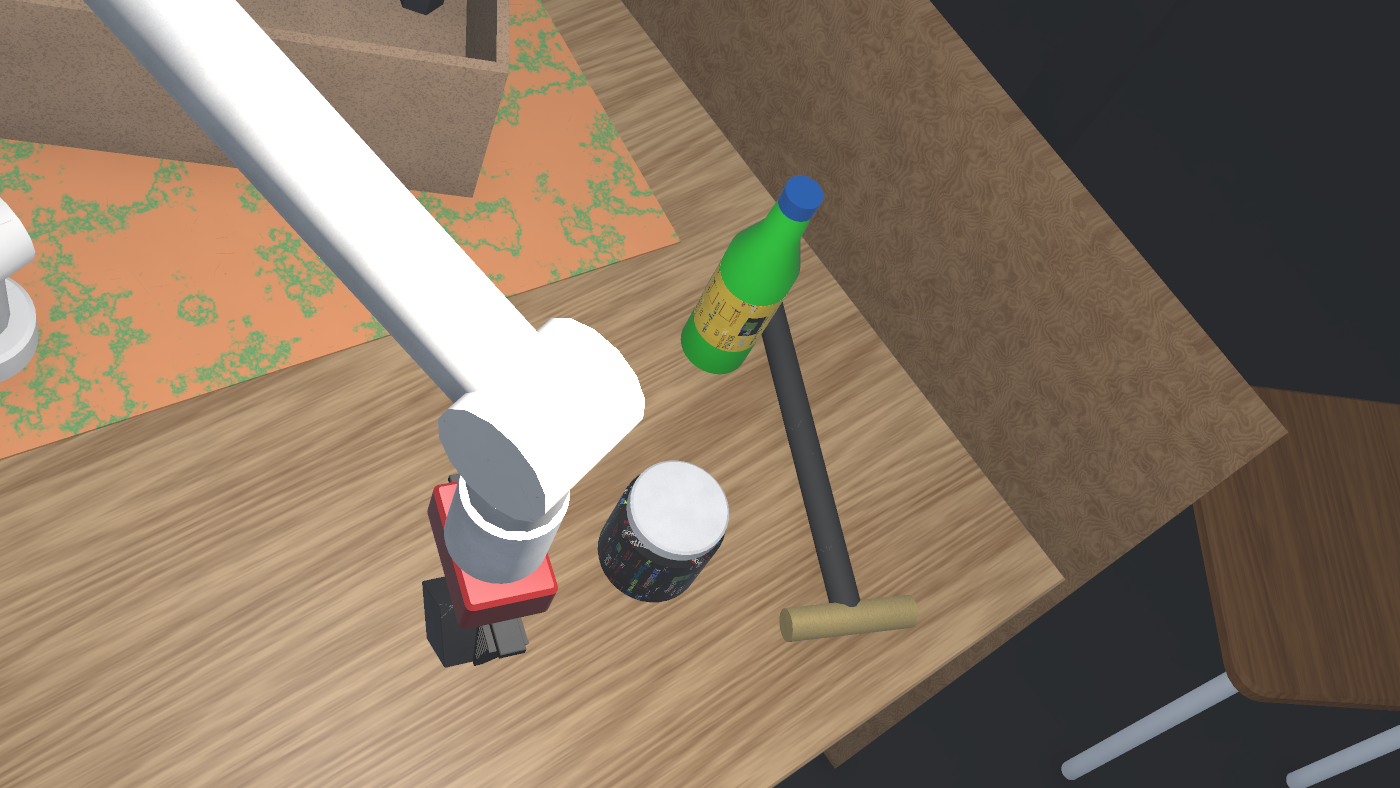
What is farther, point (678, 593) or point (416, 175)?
point (416, 175)

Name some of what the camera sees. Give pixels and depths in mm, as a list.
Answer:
- jar (663, 531): 1171 mm
- hammer (822, 515): 1303 mm

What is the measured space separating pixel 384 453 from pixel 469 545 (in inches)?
18.70

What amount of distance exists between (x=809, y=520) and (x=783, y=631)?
0.10 meters

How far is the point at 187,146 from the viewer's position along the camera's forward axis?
1294mm

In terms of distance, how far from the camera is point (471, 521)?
771mm

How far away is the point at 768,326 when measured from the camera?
1.38 metres

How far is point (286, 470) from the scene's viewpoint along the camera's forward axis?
3.984ft

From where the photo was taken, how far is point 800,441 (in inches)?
52.43

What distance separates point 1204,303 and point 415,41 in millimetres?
1820

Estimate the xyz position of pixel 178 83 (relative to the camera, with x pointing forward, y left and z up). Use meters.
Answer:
(0.687, 0.225, 0.134)

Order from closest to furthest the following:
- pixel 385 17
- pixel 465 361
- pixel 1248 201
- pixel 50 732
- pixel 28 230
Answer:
pixel 465 361
pixel 50 732
pixel 28 230
pixel 385 17
pixel 1248 201

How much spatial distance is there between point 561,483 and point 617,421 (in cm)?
4.0

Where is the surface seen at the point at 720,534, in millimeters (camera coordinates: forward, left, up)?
(1184, -15, -104)

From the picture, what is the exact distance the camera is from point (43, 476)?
115.9cm

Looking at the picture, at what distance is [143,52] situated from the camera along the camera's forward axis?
2.256 feet

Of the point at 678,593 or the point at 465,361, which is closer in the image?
the point at 465,361

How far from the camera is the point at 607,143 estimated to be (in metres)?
1.45
